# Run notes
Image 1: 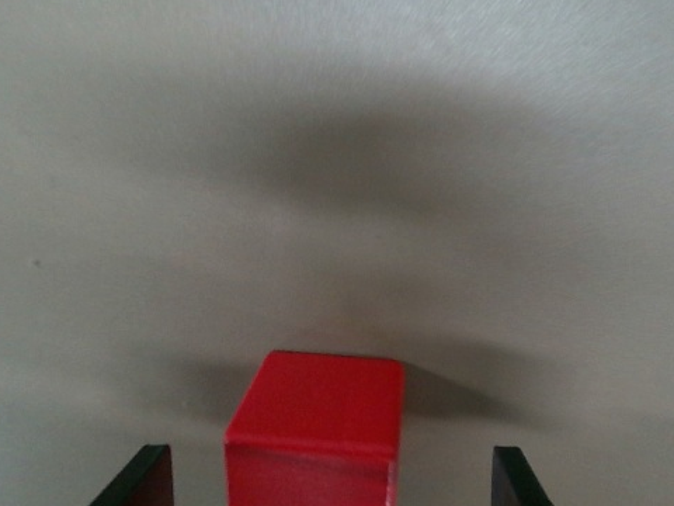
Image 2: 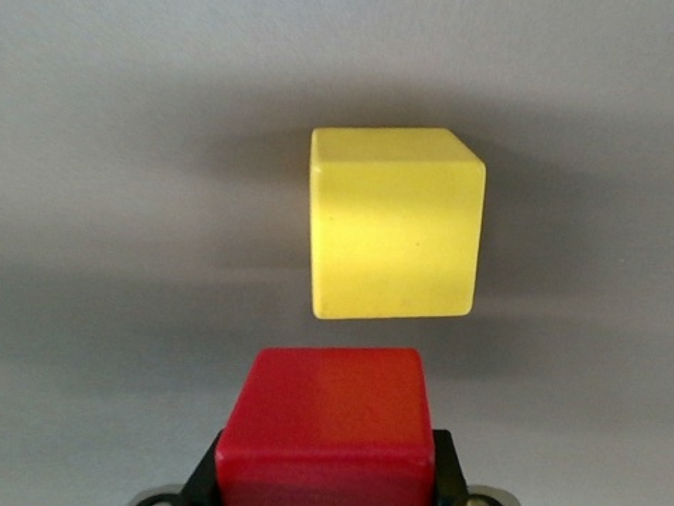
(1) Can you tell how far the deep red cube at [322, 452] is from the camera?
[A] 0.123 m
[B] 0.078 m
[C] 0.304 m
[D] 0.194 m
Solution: [A] 0.123 m
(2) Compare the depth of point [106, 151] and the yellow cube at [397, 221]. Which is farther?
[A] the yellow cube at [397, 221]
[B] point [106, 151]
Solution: [B] point [106, 151]
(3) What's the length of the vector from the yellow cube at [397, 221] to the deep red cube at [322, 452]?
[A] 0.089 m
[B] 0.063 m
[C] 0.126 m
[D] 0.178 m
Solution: [B] 0.063 m
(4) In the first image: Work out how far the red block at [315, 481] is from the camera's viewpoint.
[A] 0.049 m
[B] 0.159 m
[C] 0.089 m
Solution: [B] 0.159 m
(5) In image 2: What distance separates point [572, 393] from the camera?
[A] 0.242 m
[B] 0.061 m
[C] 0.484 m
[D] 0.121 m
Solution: [A] 0.242 m
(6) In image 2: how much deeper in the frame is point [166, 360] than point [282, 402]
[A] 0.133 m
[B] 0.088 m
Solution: [B] 0.088 m
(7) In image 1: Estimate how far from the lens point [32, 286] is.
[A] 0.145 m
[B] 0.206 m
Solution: [B] 0.206 m
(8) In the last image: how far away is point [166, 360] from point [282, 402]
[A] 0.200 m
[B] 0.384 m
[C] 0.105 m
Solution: [C] 0.105 m
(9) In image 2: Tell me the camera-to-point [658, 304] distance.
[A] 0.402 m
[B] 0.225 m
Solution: [B] 0.225 m
